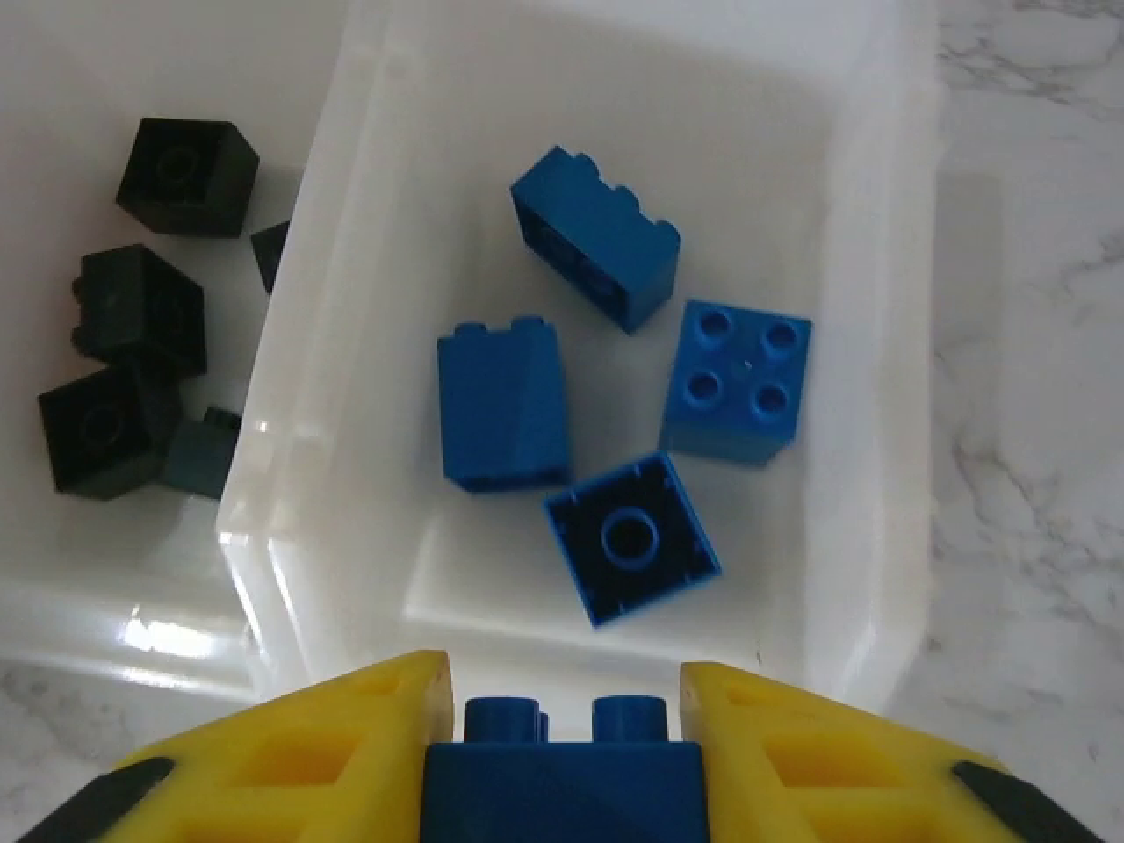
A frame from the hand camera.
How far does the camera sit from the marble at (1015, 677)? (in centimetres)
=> Maybe 18.3 centimetres.
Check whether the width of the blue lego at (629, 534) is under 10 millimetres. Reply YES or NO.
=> NO
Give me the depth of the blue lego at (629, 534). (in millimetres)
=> 161 millimetres, roughly.
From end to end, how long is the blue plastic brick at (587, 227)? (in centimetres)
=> About 5.3 centimetres, I think.
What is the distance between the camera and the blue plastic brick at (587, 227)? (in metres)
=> Maybe 0.188 metres.
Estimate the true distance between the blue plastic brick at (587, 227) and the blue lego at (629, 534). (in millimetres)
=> 84 millimetres
